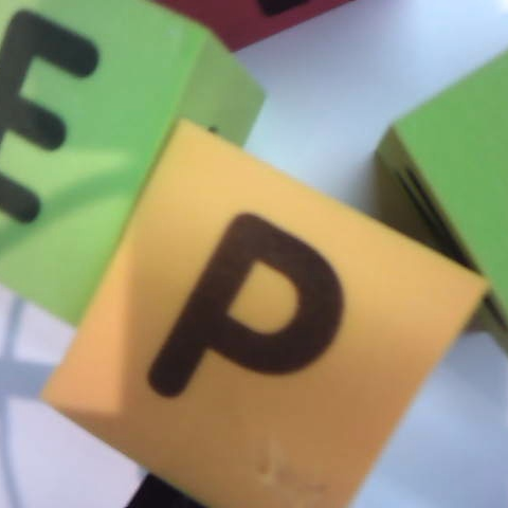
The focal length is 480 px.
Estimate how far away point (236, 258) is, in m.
0.070
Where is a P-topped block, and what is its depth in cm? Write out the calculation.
Pixel: (264, 330)
Edge pixels: (110, 266), (398, 419)
Apparent size = sqrt((398 - 110)^2 + (419 - 266)^2) = 326 px
Physical size: about 4.7 cm
Depth = focal length * physical size / apparent size = 480 * 4.7 / 326 = 6.9 cm
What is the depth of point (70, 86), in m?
0.074
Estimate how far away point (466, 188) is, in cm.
6.3
